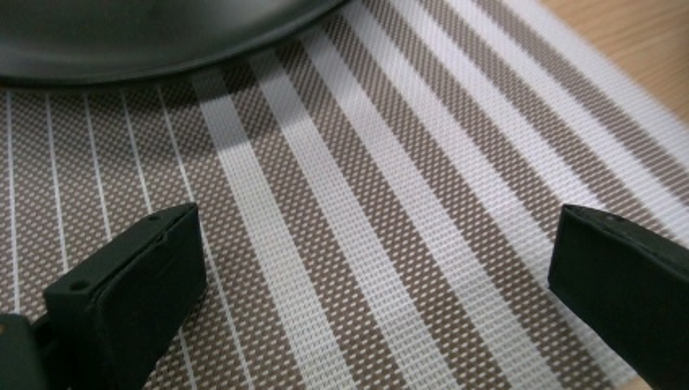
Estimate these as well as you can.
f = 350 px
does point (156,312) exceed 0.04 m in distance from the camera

Yes.

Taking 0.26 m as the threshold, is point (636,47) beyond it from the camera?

No.

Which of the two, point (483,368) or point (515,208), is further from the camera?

Point (515,208).

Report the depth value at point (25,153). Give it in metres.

0.118 m.

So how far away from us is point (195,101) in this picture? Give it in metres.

0.128 m.

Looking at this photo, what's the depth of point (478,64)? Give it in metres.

0.137 m.

